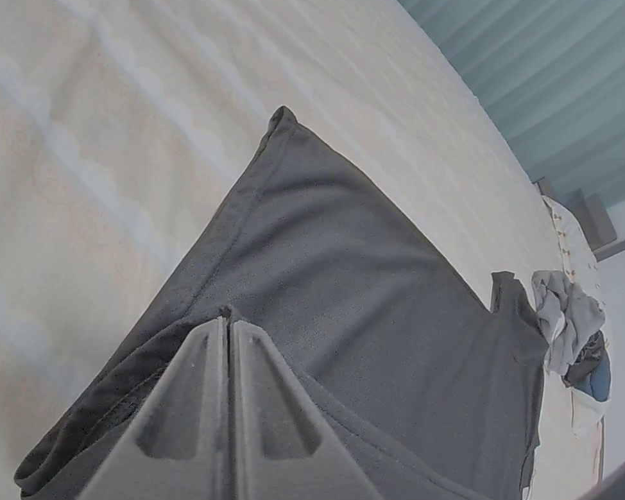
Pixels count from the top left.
- depth to pixel column 341, row 331: 23.8 cm
- pixel column 68, row 341 distance from lens: 12.1 cm
- depth to pixel column 127, row 80: 17.2 cm
- camera depth of pixel column 71, row 305: 12.6 cm
- depth reading for pixel column 211, row 339: 8.8 cm
